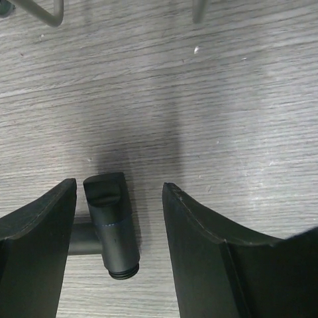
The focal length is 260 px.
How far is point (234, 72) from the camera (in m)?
0.14
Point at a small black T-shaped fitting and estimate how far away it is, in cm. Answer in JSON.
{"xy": [112, 228], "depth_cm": 14.5}
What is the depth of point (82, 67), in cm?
15.6
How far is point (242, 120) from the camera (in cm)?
14.6
